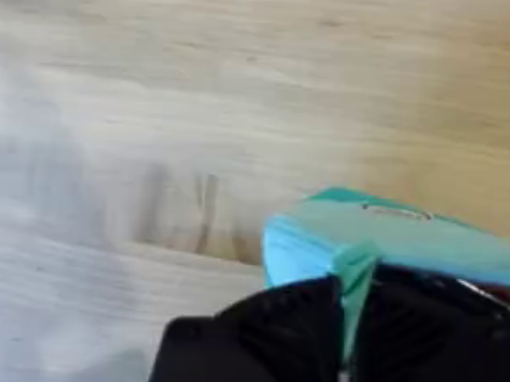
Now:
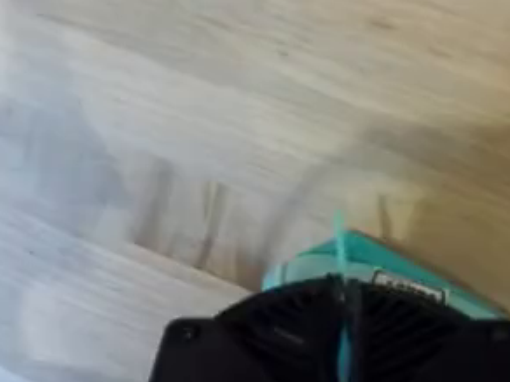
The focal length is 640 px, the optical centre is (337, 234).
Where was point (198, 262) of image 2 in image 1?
[198, 247]
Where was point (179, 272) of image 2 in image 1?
[180, 260]
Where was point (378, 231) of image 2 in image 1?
[356, 189]
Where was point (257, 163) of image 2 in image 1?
[240, 151]
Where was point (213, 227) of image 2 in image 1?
[209, 213]
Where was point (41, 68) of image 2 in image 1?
[37, 106]
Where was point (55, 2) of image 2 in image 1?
[46, 51]
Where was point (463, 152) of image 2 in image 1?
[417, 111]
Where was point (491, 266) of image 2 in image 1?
[461, 200]
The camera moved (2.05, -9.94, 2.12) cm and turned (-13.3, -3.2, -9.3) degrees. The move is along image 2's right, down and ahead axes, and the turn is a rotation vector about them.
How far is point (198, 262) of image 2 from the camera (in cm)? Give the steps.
Same point in image 1: (198, 247)
Lens distortion: small
Corrected for the turn = (198, 247) rotated by (13.3, 3.2, 9.3) degrees = (244, 77)
Parallax in y = 77 − 262 = -185 px
Pixels from centre = 77 − 234 = -157 px
Depth = (focal length × move down − pixels from centre × move ahead) / parallax = (640 × (-9.94) − (-157) × 2.12) / (-185) = (-6361.6 − (-332.84)) / (-185) = -6028.76 / (-185) = 32.6 cm
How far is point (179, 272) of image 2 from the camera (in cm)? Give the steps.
Same point in image 1: (180, 260)
Lens distortion: small
Corrected for the turn = (180, 260) rotated by (13.3, 3.2, 9.3) degrees = (224, 88)
Parallax in y = 88 − 272 = -184 px
Pixels from centre = 88 − 234 = -146 px
Depth = (focal length × move down − pixels from centre × move ahead) / parallax = (640 × (-9.94) − (-146) × 2.12) / (-184) = (-6361.6 − (-309.52)) / (-184) = -6052.08 / (-184) = 32.9 cm
